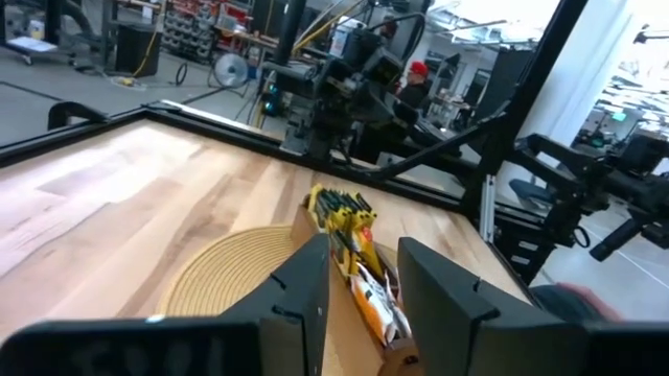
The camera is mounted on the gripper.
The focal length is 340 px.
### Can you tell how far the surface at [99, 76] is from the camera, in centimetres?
~353.9 centimetres.

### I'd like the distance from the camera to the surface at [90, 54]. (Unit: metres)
~3.718 metres.

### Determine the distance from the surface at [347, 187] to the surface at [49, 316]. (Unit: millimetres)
~505 millimetres.

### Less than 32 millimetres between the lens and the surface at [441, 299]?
No.

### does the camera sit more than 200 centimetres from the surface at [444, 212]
No.

